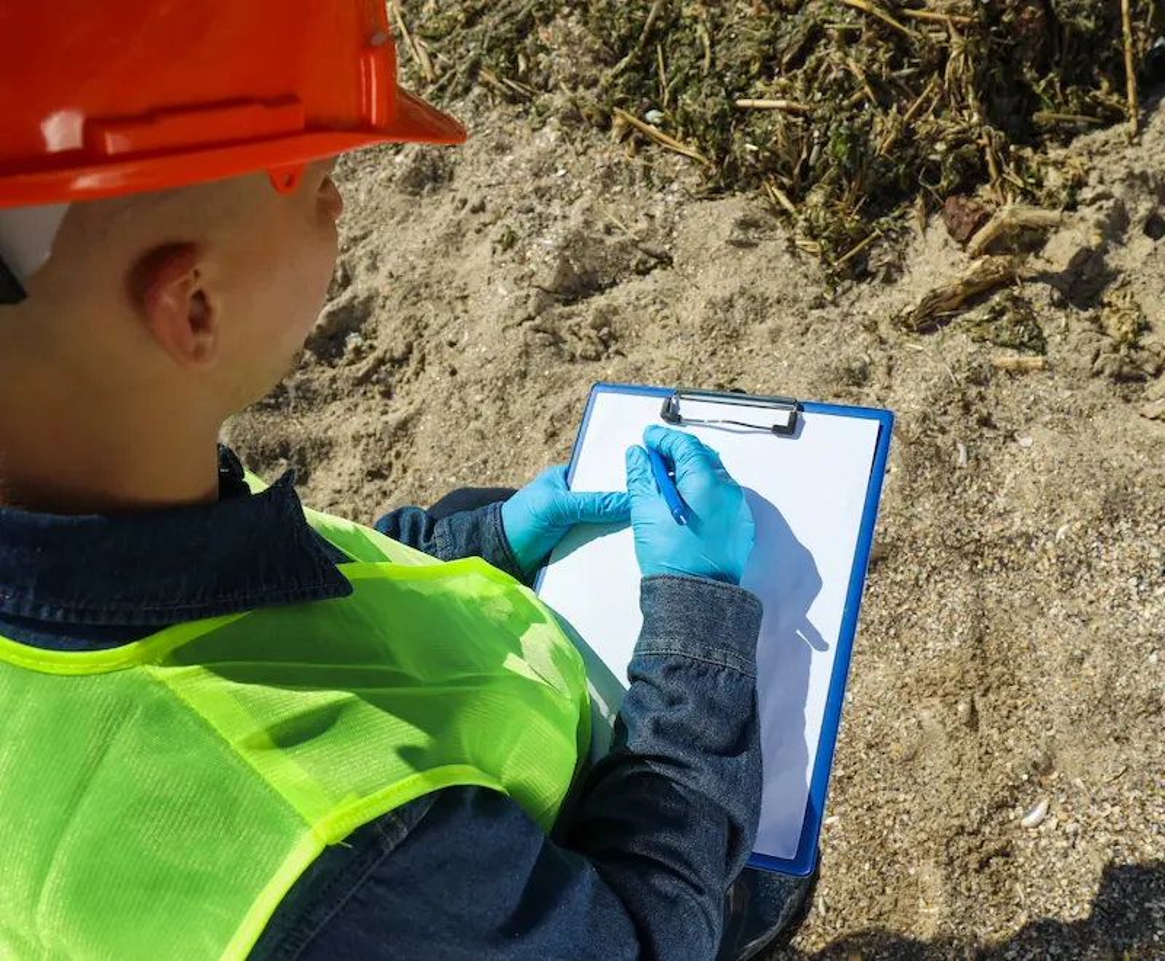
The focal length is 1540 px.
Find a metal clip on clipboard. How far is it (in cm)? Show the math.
Pixel: (734, 401)
Opposite edges: (664, 404), (797, 415)
Size in the image = √((797 - 664)² + (415 - 404)²) = 133 px
True size ≈ 10.0 cm
Distance = focal length · true size / size in the image = 1540 · 10.0 / 133 = 115.8 cm
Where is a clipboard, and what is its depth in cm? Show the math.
Pixel: (784, 545)
Opposite edges: (696, 392), (810, 872)
Size in the image = √((810 - 696)² + (872 - 392)²) = 493 px
True size ≈ 35.4 cm
Distance = focal length · true size / size in the image = 1540 · 35.4 / 493 = 110.6 cm
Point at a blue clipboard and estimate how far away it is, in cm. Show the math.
Pixel: (849, 610)
Opposite edges: (749, 396), (810, 872)
Size in the image = √((810 - 749)² + (872 - 396)²) = 480 px
True size ≈ 31.8 cm
Distance = focal length · true size / size in the image = 1540 · 31.8 / 480 = 102.0 cm
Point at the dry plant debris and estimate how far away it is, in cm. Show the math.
Pixel: (961, 291)
Opposite edges: (902, 325), (1023, 258)
Size in the image = √((1023 - 902)² + (325 - 258)²) = 138 px
True size ≈ 13.3 cm
Distance = focal length · true size / size in the image = 1540 · 13.3 / 138 = 148.4 cm
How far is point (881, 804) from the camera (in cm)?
127.9
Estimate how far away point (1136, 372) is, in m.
1.412
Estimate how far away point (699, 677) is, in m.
0.958
